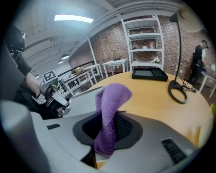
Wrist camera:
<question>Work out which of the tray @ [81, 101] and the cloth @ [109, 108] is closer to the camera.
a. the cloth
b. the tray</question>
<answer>a</answer>
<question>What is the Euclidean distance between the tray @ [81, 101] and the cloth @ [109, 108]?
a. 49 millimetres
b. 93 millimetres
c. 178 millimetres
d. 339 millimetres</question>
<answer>c</answer>
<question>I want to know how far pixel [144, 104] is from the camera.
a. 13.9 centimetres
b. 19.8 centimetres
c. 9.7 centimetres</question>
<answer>b</answer>
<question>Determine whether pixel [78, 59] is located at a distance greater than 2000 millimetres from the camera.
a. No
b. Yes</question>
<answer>b</answer>
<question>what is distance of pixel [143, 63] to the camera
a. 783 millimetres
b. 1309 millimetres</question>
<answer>b</answer>
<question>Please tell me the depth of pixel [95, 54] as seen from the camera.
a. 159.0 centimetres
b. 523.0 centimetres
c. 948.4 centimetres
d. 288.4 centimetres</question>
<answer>d</answer>
